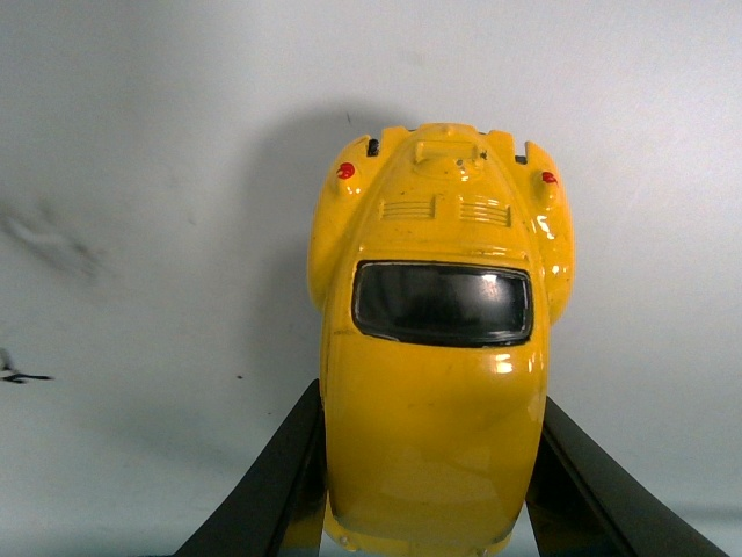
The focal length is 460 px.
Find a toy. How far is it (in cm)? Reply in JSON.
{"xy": [442, 246], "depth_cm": 7.0}
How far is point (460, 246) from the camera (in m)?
0.070
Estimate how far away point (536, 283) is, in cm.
7.2
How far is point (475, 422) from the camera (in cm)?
6.9
